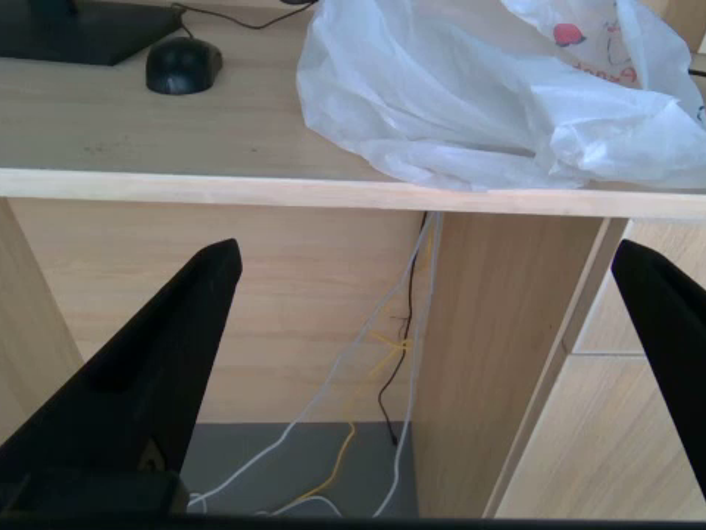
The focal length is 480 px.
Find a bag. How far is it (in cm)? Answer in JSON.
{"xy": [499, 81], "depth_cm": 22.9}
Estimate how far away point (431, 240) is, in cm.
86.1
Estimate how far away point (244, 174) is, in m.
0.28
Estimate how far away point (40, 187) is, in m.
0.27
